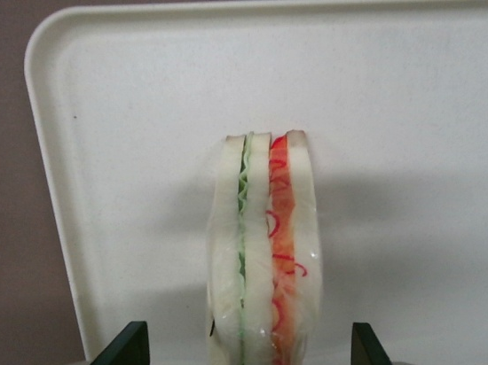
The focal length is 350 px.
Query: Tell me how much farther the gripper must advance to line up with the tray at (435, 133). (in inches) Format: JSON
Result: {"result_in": 2.4}
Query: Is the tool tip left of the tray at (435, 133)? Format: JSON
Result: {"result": true}
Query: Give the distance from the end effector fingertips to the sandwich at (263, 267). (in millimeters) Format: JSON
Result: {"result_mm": 41}
